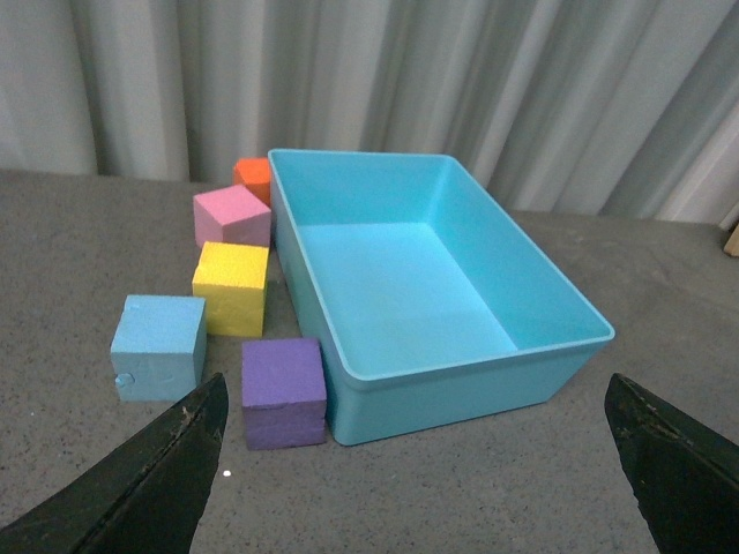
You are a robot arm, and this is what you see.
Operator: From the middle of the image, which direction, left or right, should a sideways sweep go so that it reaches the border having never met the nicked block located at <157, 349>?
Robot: right
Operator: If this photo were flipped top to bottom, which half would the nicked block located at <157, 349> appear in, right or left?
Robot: left
